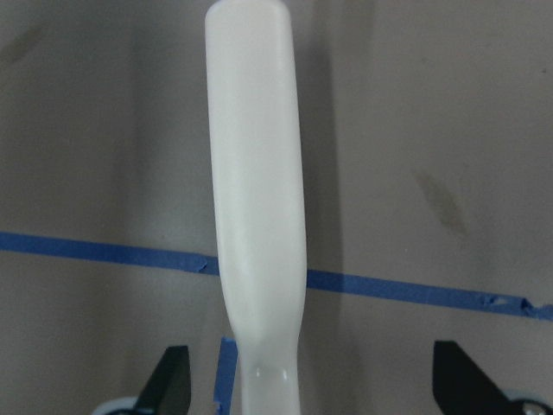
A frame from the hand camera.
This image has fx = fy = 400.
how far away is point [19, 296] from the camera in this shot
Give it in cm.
22.6
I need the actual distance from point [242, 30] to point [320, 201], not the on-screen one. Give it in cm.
9.6
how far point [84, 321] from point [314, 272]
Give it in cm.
13.1
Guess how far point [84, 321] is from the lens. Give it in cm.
22.3
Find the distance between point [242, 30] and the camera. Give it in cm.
17.8
